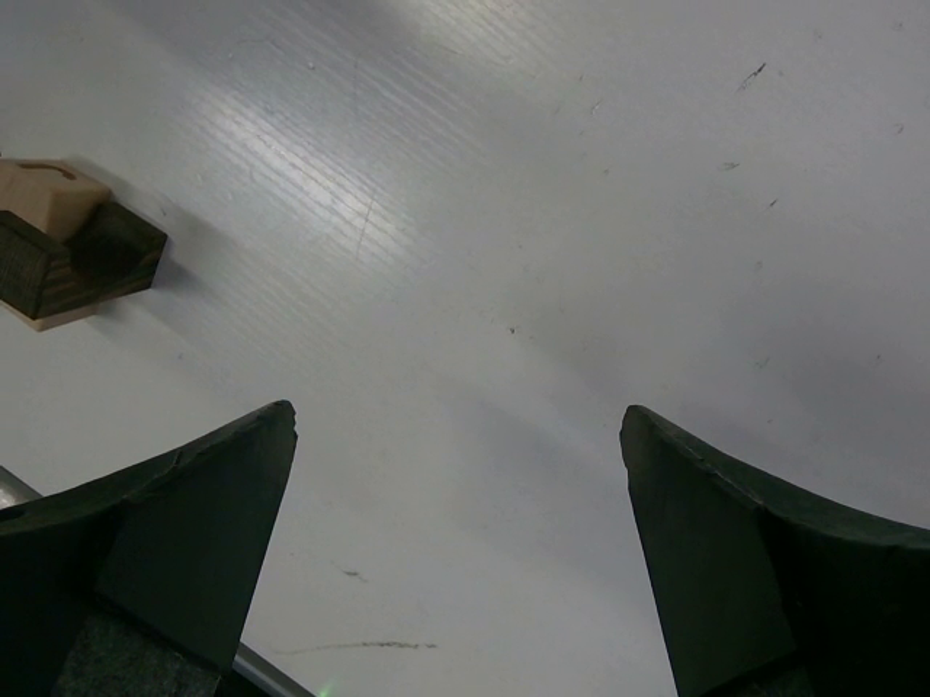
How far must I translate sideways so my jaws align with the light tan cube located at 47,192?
left by 6.7 inches
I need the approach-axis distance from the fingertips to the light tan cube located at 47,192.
4.4 inches
